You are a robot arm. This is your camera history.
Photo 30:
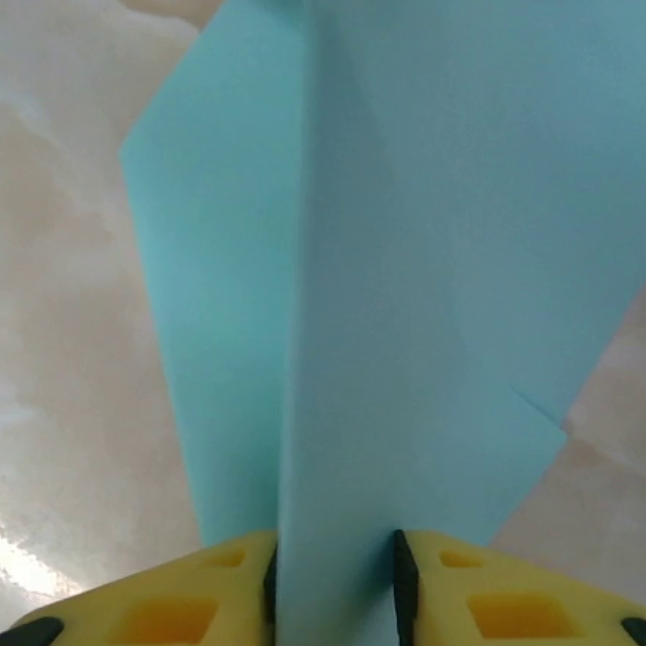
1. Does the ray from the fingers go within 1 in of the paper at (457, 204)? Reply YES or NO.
NO
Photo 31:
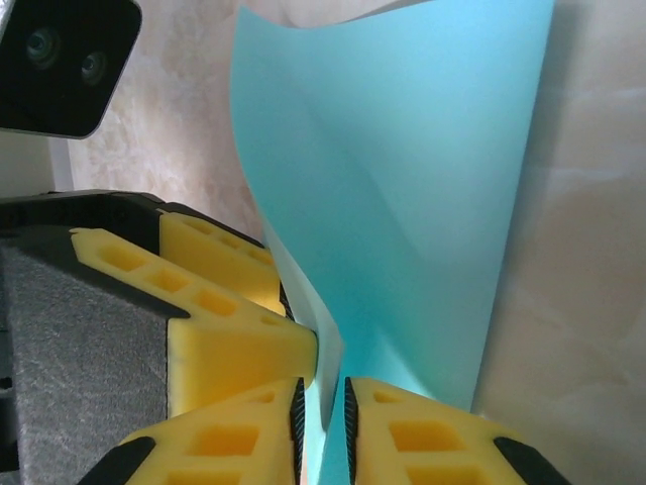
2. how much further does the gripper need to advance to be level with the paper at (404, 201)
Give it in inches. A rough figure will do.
The gripper's remaining advance to be level with the paper at (404, 201) is 1 in.
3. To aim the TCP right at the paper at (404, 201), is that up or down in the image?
In the camera picture, the jaws need to travel toward the paper at (404, 201) by going up.
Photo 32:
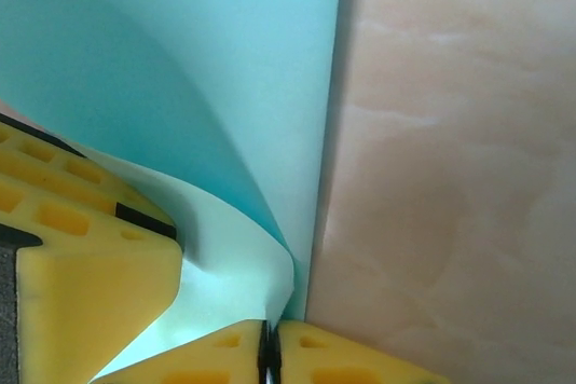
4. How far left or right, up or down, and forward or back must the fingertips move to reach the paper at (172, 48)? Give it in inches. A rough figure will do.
The three-part move needed to put the fingertips on the paper at (172, 48) is 1 in left, 2 in up and 1 in forward.
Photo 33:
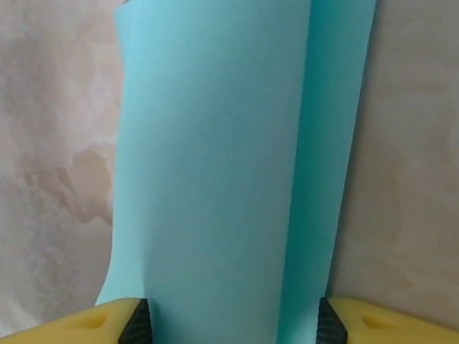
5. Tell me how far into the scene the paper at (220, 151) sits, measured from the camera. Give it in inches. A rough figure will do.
The z-distance from the camera to the paper at (220, 151) is 3 in.
